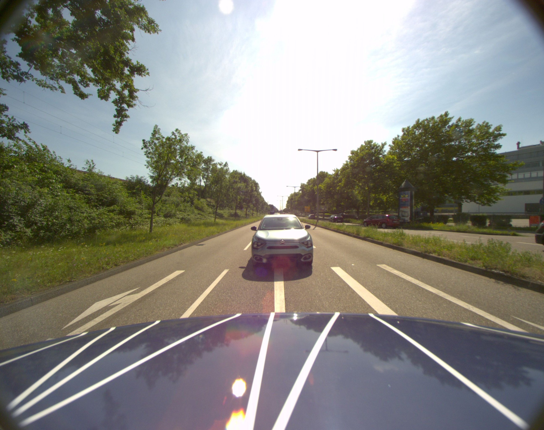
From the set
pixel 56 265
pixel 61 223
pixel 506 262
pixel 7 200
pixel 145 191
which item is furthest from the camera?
pixel 145 191

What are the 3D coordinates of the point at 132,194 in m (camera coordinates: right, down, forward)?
(-14.72, -2.32, 20.06)

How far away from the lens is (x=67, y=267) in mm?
5794

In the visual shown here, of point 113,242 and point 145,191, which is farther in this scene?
point 145,191

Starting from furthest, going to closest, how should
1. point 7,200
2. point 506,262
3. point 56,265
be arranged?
point 7,200 → point 56,265 → point 506,262

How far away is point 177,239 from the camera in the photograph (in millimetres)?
11206

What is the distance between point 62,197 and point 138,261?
11.1 meters

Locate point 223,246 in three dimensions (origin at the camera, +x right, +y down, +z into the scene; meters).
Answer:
(-2.69, 1.59, 10.35)

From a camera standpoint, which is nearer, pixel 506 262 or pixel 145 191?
pixel 506 262

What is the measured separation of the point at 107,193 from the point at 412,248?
20.9 meters

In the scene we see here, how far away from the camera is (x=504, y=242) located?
10.9 m

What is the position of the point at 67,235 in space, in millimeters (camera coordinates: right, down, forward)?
(-10894, 951, 10107)

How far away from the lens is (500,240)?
11427 mm

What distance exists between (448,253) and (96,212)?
19.0m

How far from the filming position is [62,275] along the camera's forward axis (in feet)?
16.0

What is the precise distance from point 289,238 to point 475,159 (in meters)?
34.2

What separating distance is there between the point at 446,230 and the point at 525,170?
100172 mm

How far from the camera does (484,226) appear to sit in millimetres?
22626

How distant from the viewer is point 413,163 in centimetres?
2714

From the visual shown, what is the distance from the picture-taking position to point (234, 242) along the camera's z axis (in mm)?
11768

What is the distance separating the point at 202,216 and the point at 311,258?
80.9 ft

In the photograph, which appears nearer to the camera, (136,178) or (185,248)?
(185,248)

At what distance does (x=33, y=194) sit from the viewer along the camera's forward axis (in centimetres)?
981
